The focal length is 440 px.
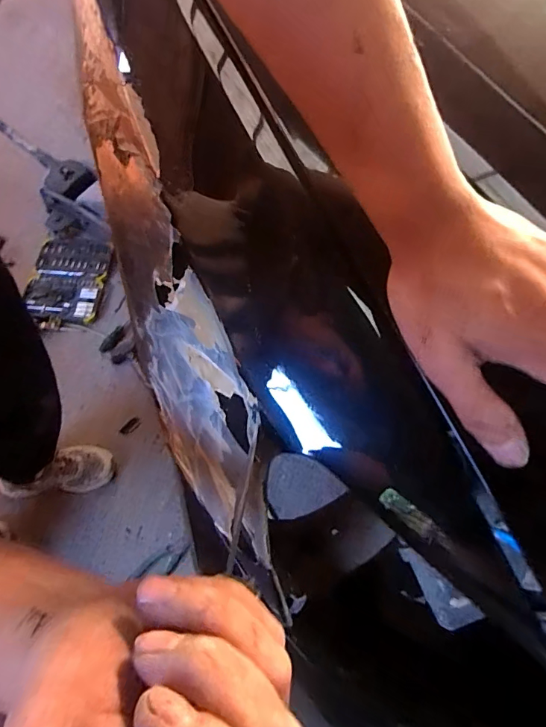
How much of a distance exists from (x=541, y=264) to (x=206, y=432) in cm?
24.0

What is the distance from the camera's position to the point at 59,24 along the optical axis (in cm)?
179.6

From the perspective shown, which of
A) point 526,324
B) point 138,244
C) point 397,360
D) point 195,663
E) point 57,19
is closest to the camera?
point 195,663

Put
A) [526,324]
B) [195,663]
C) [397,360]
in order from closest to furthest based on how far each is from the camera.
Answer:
[195,663]
[526,324]
[397,360]

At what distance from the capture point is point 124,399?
1256 millimetres

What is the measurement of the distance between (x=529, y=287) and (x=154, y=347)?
266 mm

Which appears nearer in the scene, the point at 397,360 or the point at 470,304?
the point at 470,304

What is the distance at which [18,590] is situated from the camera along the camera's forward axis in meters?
0.19

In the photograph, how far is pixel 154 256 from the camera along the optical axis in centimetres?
33.8

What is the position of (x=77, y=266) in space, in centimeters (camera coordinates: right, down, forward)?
(-65.8, -32.6, 140.9)

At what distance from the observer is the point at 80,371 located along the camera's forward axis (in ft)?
4.15

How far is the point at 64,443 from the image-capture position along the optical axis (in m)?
1.16

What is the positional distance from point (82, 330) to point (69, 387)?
0.18 meters

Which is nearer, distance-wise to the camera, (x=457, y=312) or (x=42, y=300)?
(x=457, y=312)

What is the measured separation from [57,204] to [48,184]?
0.08m

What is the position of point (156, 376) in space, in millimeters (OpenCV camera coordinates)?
(-101, 10, 377)

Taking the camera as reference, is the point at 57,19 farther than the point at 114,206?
Yes

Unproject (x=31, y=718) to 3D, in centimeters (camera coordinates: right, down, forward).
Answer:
(-6.4, 9.2, 12.3)

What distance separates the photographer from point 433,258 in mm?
219

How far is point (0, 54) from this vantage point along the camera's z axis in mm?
1841

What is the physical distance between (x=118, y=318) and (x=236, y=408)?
3.789 feet

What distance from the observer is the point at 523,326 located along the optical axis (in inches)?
8.12

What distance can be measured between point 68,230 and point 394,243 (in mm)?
1476
